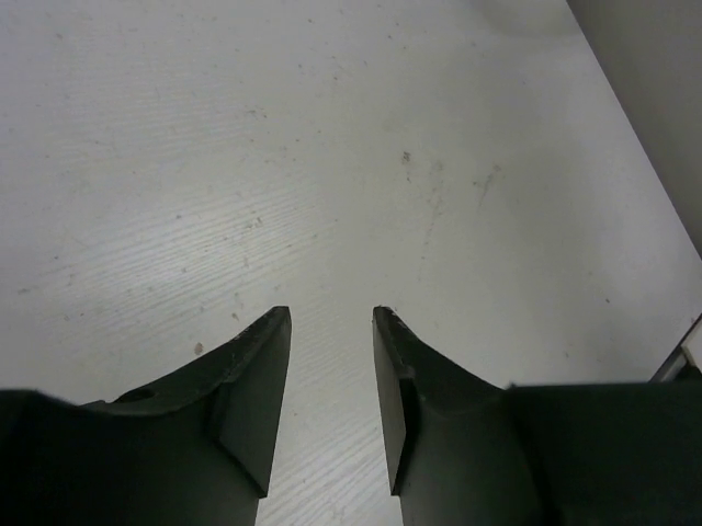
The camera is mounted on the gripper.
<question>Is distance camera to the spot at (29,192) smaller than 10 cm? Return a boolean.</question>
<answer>False</answer>
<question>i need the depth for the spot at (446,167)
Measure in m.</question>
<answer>Roughly 0.334 m.</answer>
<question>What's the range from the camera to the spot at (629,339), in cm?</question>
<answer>Its depth is about 39.6 cm.</answer>
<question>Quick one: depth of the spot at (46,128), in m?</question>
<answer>Its depth is about 0.204 m.</answer>
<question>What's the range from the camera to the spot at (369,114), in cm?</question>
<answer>Somewhere near 30.9 cm.</answer>
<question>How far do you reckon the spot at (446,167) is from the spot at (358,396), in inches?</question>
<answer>Around 7.5 in.</answer>
